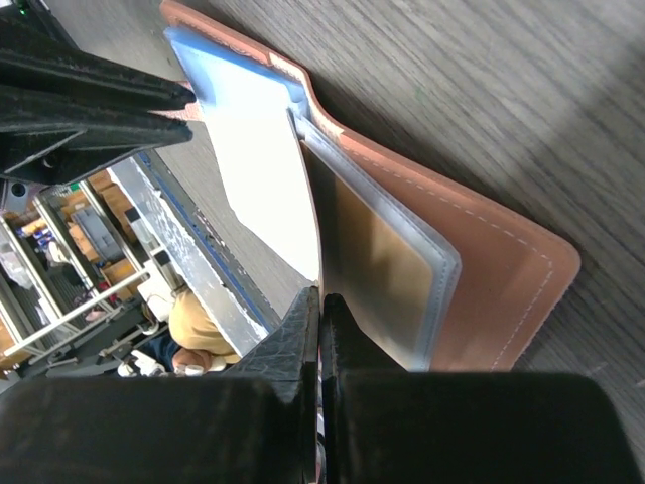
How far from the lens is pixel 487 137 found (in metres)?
0.08

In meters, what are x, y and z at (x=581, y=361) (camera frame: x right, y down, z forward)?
(0.057, 0.026, 0.093)

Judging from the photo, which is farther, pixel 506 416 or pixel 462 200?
pixel 462 200

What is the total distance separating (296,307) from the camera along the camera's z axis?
125 millimetres

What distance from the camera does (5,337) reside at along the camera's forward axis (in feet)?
11.62

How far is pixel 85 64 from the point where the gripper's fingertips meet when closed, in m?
0.12

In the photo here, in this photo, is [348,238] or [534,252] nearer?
[534,252]

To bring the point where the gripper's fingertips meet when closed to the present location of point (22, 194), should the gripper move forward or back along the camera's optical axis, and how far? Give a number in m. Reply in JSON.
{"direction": "forward", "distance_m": 0.046}

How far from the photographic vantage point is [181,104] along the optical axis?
16.5 cm

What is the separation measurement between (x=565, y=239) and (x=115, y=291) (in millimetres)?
4065

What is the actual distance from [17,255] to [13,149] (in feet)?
14.28

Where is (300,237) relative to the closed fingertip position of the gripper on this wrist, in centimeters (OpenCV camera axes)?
(-0.8, -2.2, 2.2)

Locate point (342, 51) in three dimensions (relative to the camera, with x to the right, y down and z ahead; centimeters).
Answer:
(0.5, -4.5, 10.3)

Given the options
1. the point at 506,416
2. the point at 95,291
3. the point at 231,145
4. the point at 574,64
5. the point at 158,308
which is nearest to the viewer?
the point at 506,416

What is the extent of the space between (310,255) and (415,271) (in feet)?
0.23

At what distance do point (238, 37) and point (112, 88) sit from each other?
56mm

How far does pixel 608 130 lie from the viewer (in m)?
0.06

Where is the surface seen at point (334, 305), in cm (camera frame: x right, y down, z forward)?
(0.3, 1.8, 12.6)

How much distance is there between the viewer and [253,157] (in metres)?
0.16

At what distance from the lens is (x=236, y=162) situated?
0.583ft

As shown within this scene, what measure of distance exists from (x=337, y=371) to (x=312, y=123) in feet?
0.23

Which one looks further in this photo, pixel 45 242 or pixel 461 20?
pixel 45 242

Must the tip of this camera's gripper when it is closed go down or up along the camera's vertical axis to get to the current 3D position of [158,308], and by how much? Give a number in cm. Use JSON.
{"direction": "down", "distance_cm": 14.6}

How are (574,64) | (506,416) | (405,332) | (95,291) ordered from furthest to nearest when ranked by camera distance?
(95,291) → (405,332) → (574,64) → (506,416)

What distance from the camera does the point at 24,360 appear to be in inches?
144.30

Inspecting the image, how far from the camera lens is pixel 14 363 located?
11.937 feet

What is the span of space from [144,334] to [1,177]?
1.06 m
